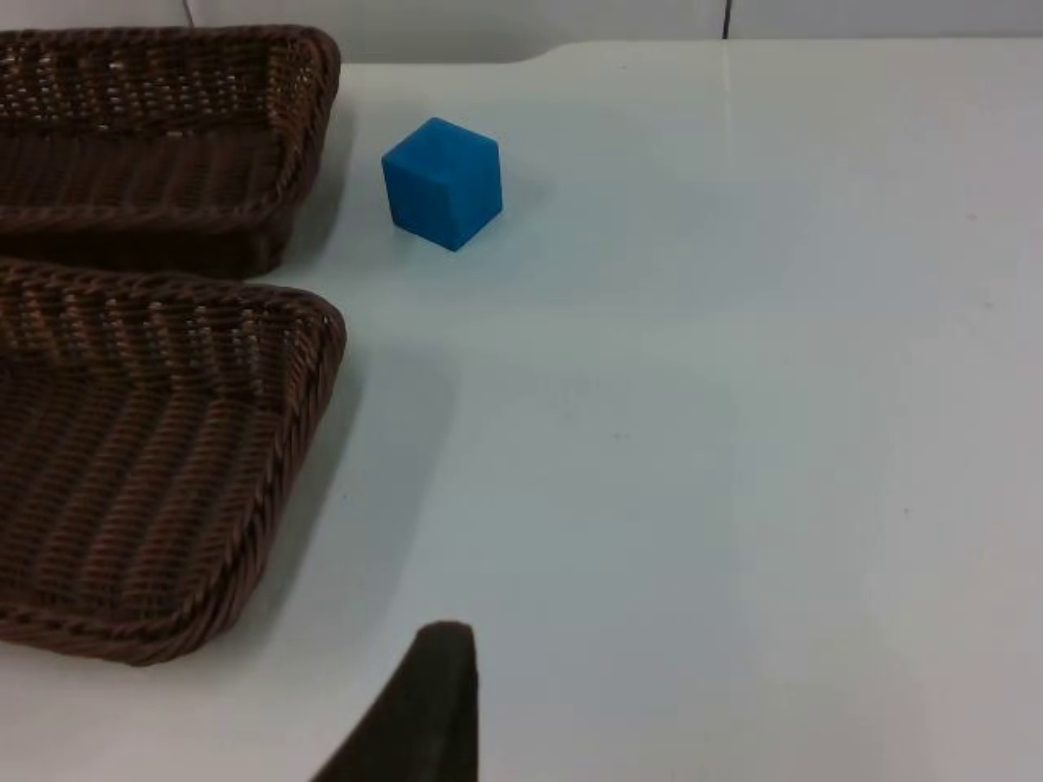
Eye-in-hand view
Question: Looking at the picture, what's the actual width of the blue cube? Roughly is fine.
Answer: Around 0.08 m.

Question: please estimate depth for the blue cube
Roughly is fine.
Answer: Around 0.56 m.

